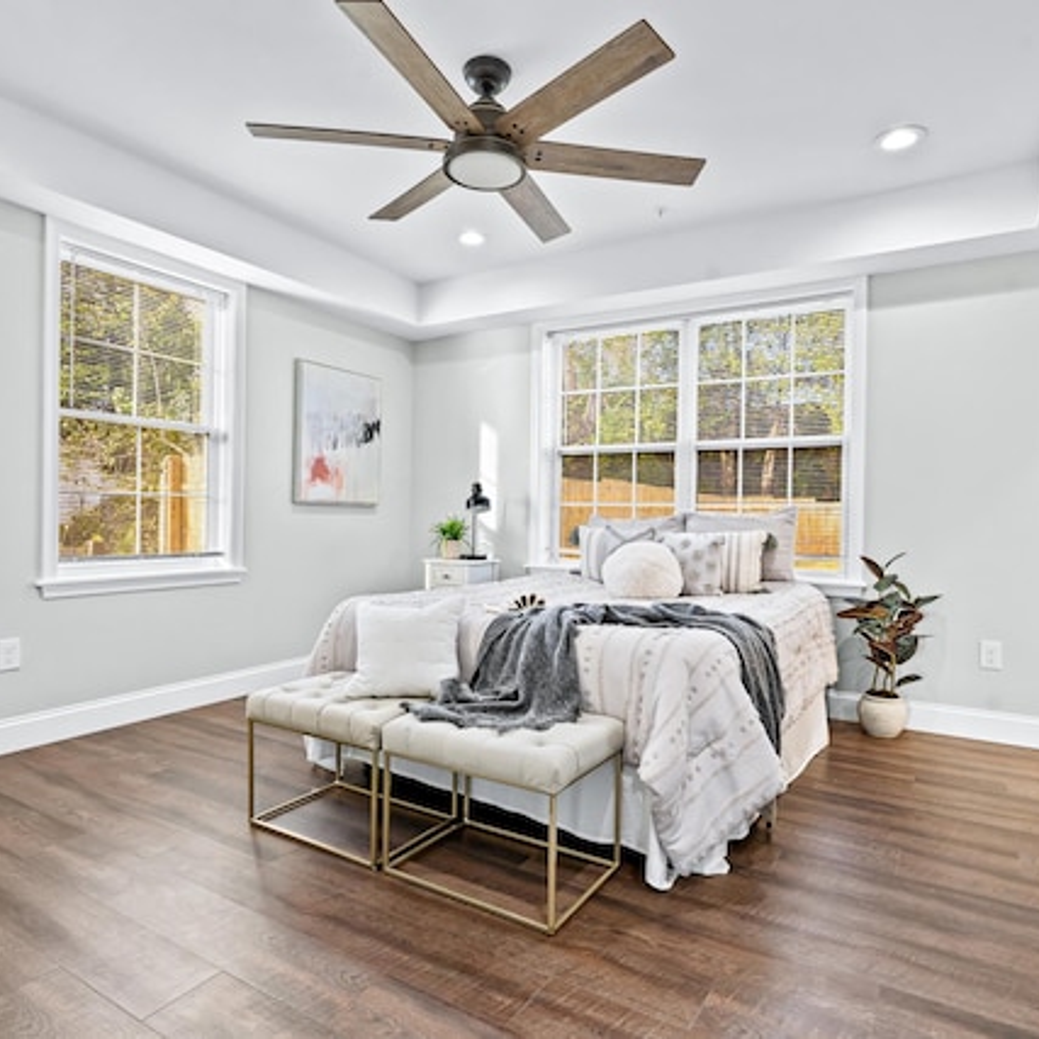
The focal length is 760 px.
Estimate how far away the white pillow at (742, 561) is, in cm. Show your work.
Edges: (744, 530), (744, 593)
Physical size ≈ 30.6 cm
Apparent size = 593 - 530 = 63 px
Distance from the camera = focal length * physical size / apparent size = 760 * 30.6 / 63 = 369.1 cm
